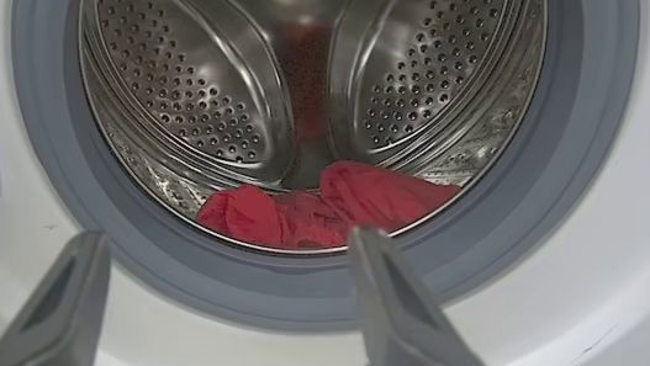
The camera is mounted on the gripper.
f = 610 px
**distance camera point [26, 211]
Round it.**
37 cm.

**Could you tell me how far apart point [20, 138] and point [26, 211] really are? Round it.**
5 cm.

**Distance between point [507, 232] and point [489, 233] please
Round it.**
1 cm.

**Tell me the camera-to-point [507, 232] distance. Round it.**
39 cm.

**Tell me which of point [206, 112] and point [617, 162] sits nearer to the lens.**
Point [617, 162].

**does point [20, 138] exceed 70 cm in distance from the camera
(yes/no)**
No.

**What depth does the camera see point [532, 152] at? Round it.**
40 cm.

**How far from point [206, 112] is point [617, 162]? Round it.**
50 cm.

